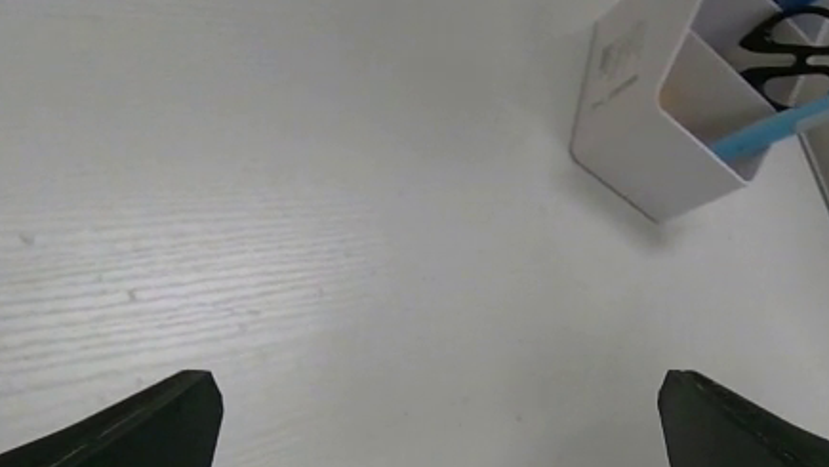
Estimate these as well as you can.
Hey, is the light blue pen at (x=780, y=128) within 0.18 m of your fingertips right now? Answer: No.
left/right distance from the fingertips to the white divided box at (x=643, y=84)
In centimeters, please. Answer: Right: 11.0 cm.
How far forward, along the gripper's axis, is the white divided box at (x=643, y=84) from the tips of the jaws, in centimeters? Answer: Roughly 29.1 cm.
